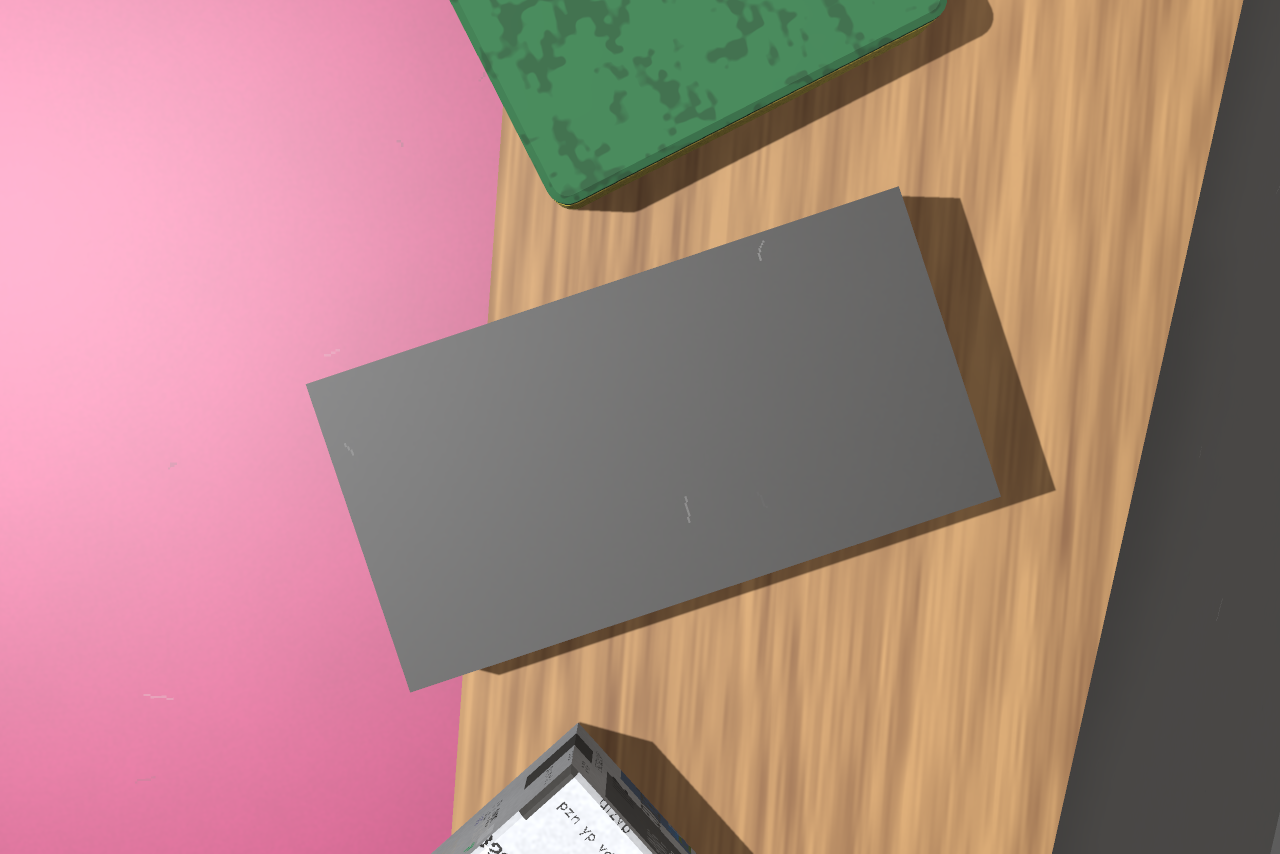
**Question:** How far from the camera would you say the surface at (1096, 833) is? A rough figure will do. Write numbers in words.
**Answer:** Thirty-eight centimetres

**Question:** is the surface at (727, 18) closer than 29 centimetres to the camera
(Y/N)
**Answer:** N

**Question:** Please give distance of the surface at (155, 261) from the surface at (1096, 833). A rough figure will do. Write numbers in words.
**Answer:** Fifteen centimetres

